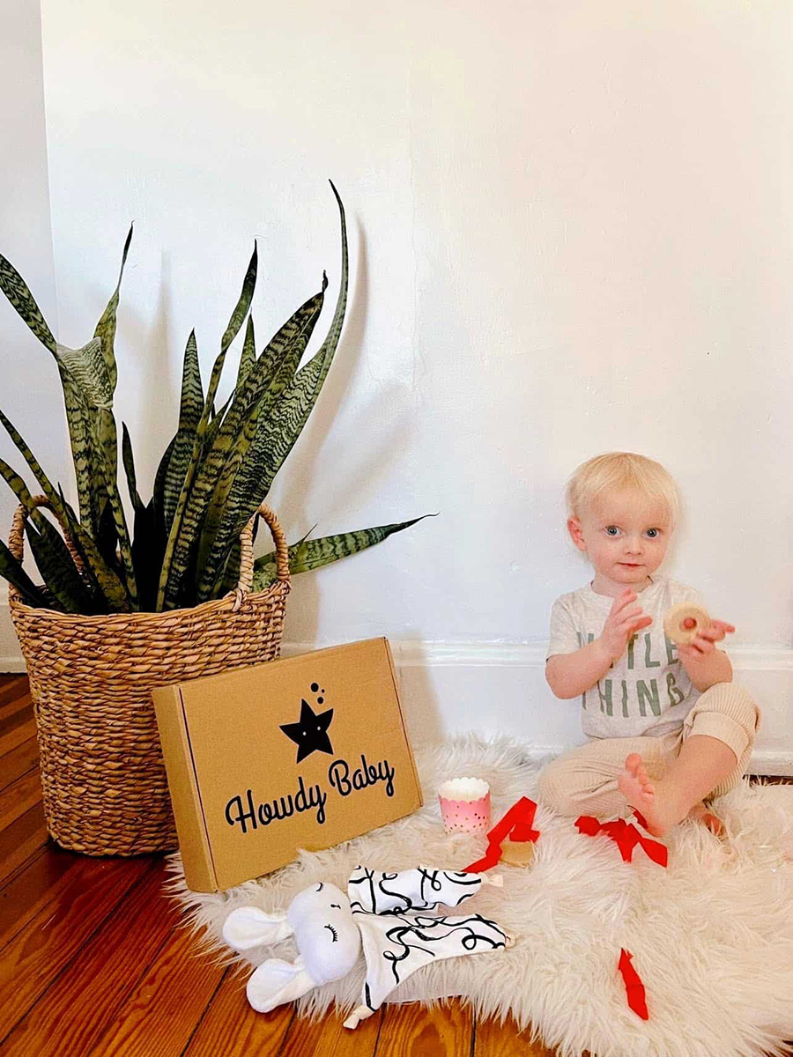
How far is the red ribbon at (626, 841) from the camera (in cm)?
127.2
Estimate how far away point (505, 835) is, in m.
1.320
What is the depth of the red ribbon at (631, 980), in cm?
99.0
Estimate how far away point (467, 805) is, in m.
1.377
